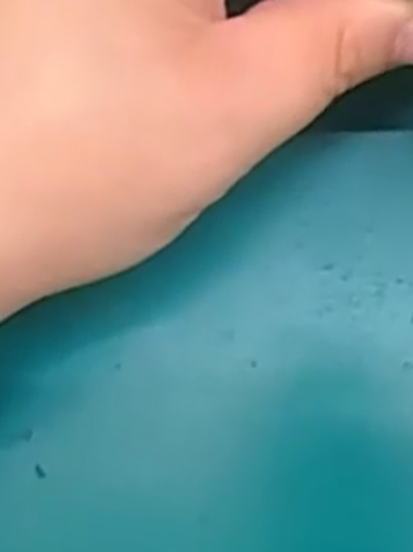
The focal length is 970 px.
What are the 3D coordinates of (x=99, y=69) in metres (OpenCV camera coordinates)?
(-0.016, -0.032, 0.159)

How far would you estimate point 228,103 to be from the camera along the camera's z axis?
0.170 metres

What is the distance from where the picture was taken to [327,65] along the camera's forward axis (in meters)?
0.183

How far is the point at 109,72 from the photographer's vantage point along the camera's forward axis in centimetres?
15.9

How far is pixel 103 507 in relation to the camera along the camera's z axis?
0.759 feet

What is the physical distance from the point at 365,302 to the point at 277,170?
0.122 feet

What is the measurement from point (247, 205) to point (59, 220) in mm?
70

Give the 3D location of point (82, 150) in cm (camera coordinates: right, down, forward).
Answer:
(-2.0, -2.0, 16.3)

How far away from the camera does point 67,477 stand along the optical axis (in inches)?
9.04

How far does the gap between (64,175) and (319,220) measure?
8.3cm

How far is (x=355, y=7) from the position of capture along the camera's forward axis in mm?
183

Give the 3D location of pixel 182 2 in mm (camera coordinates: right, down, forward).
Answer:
(-3, -43, 161)

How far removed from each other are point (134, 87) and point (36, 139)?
1.8cm

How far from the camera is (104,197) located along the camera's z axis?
167 millimetres

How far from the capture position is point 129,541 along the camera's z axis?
9.17 inches

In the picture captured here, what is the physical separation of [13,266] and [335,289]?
0.280ft

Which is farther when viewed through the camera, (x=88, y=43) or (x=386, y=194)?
(x=386, y=194)

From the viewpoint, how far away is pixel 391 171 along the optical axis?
0.232m
